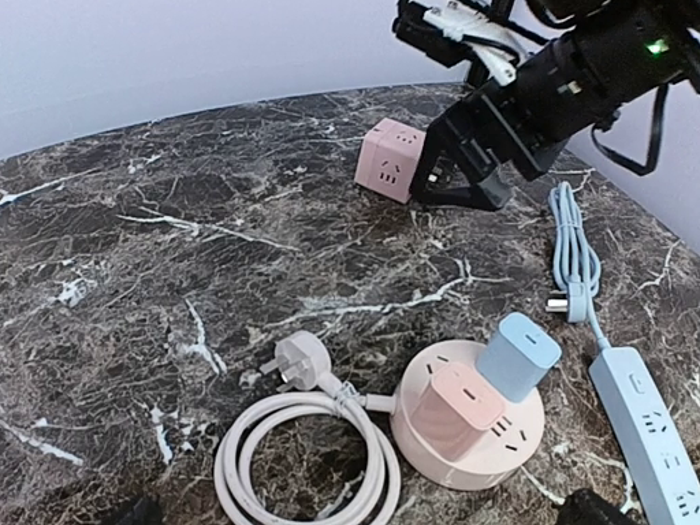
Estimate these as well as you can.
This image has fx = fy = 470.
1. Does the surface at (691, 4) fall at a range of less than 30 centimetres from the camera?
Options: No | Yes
Yes
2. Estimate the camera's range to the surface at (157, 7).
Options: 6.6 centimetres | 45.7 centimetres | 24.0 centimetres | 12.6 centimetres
45.7 centimetres
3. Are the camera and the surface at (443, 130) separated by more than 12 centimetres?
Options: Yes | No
Yes
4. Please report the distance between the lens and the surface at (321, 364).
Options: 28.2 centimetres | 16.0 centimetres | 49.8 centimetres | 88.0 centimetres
28.2 centimetres
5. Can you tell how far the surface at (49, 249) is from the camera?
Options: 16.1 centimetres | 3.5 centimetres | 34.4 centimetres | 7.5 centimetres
34.4 centimetres
